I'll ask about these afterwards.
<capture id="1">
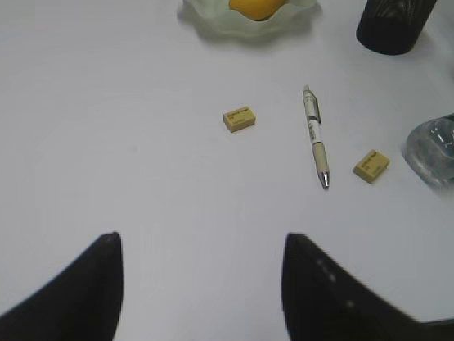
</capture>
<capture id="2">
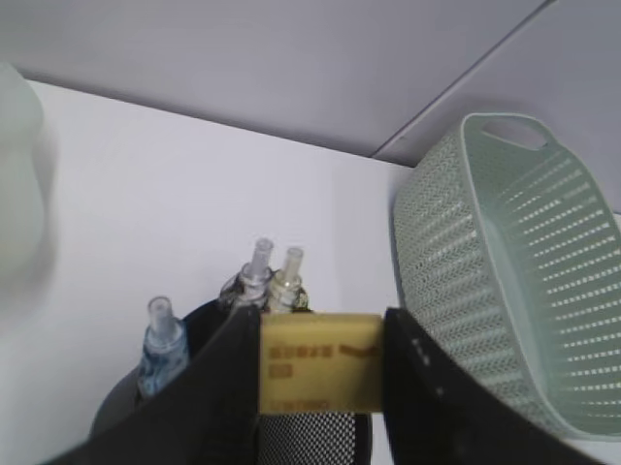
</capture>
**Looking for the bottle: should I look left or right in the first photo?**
right

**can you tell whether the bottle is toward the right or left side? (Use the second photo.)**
left

